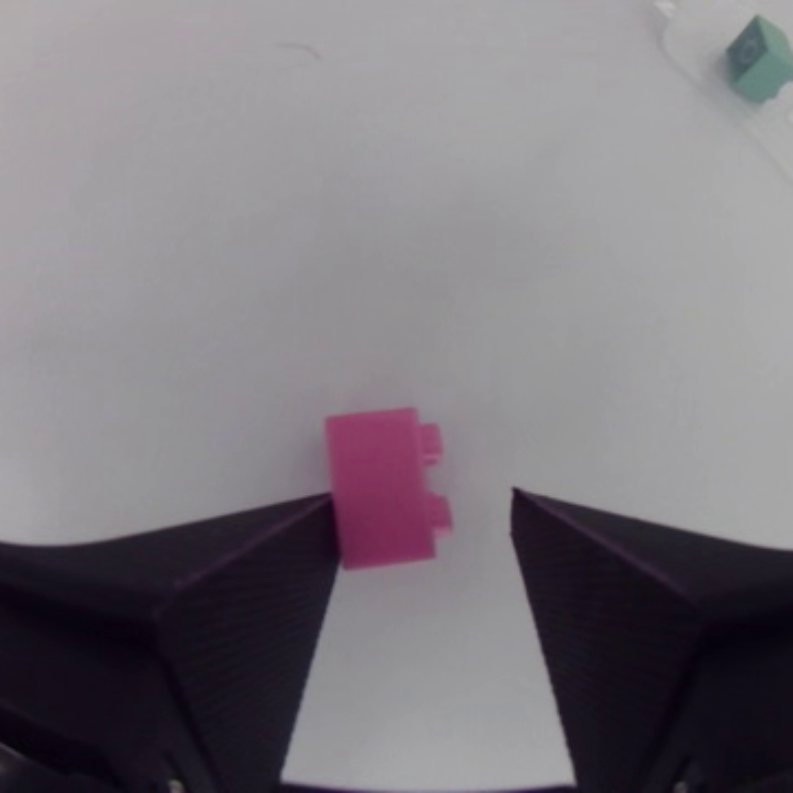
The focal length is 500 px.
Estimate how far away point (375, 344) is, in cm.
13.4
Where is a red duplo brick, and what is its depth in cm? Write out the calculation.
Location: (384, 490)
Opposite edges: (380, 411), (398, 562)
Apparent size = √((398 − 380)² + (562 − 411)²) = 152 px
Real size ≈ 3.6 cm
Distance from the camera = focal length × real size ÷ apparent size = 500 × 3.6 ÷ 152 = 11.8 cm
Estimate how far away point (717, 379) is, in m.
0.15
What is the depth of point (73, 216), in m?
0.13
